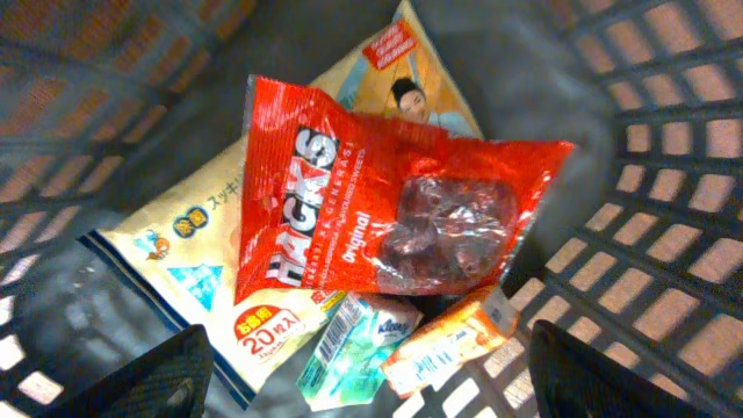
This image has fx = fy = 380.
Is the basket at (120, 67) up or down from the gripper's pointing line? Up
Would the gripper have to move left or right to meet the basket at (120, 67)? Left
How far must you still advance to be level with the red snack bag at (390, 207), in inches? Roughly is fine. 4 inches
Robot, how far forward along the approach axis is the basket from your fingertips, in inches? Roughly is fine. 4 inches
